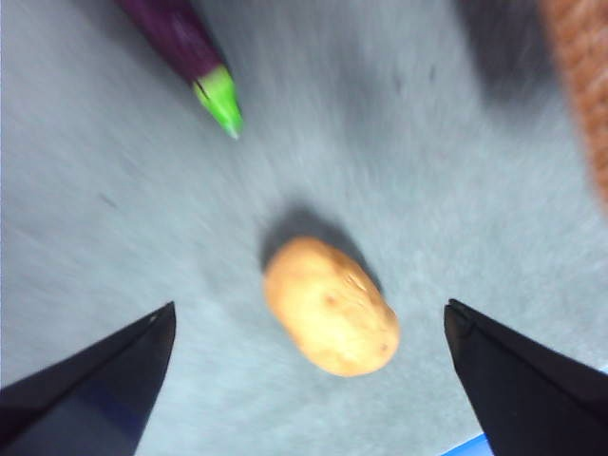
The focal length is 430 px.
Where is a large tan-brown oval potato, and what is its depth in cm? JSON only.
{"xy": [331, 306], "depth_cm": 23.4}
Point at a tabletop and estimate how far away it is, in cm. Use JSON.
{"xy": [114, 218], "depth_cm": 26.1}
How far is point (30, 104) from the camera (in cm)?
24.8
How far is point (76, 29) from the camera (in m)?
0.250
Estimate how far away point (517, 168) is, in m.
0.303
